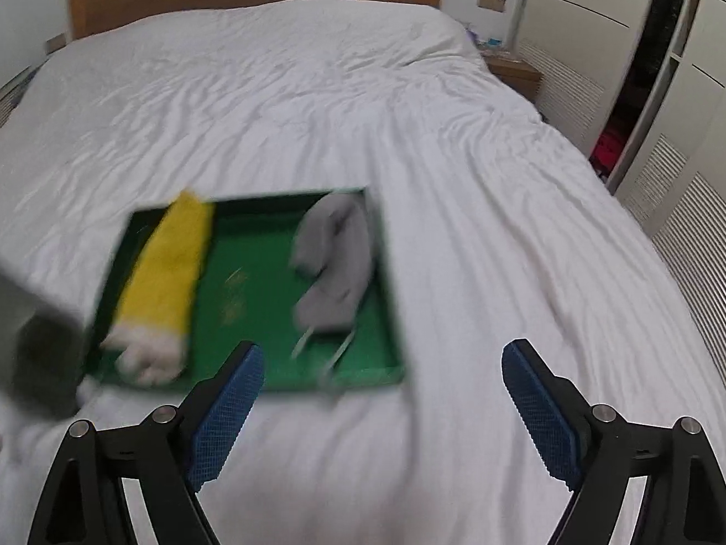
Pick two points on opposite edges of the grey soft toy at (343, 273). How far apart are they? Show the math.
Real size ~ 6.0 cm
Edges: (302, 273), (373, 273)
Size in pixels = 373 - 302 = 71 px
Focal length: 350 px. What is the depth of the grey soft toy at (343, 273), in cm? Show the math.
Depth = focal length * real size / size in pixels = 350 * 6.0 / 71 = 29.6 cm
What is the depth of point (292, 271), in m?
0.283
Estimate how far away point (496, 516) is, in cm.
16.1
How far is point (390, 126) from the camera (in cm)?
49.7
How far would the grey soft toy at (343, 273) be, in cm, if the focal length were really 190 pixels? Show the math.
Depth = focal length * real size / size in pixels = 190 * 6.0 / 71 = 16.1 cm
